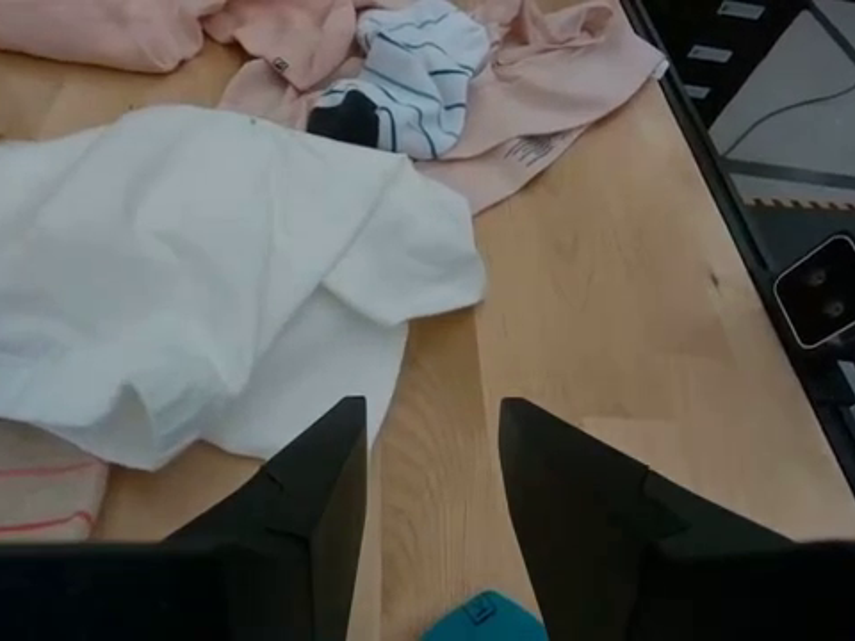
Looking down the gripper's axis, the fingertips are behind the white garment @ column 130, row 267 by 8.7 cm.
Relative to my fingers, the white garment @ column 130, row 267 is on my left.
